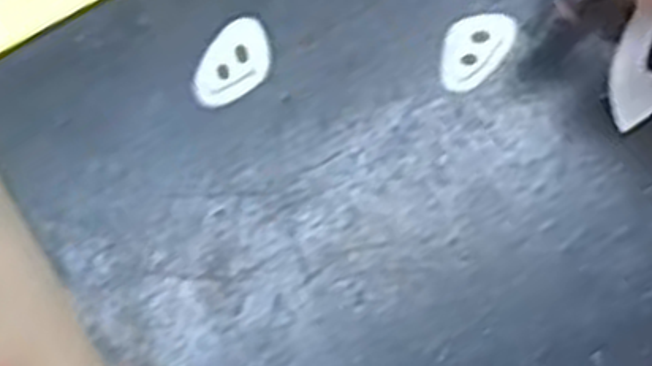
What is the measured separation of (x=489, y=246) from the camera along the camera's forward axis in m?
0.319

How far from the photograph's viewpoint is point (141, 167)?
327 mm

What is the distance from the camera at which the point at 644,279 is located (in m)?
0.315

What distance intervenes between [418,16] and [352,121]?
0.116ft

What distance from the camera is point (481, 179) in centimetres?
32.4

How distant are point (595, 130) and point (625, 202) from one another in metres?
0.021

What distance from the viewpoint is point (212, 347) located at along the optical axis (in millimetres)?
315

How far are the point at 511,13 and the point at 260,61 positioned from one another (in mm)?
71

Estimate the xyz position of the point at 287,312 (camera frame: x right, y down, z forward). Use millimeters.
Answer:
(-10, 35, 317)

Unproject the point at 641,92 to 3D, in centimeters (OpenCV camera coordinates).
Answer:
(8.7, -2.5, 32.6)

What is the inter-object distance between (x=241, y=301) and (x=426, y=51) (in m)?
0.086

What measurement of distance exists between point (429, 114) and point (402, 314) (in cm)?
5.6

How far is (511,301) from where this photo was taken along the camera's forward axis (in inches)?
12.43

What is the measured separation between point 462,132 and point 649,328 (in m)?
0.073

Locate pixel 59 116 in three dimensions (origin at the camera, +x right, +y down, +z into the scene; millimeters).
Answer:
(-74, -18, 330)

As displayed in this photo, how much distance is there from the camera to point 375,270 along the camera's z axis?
31.9 centimetres

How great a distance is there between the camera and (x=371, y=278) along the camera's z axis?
319 millimetres

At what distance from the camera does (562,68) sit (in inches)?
12.97
